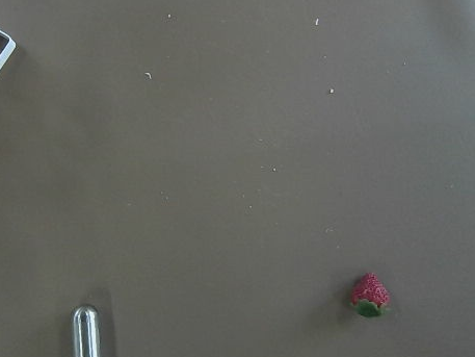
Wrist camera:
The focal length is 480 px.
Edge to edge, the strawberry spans three centimetres.
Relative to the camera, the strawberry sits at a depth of forty-two centimetres.
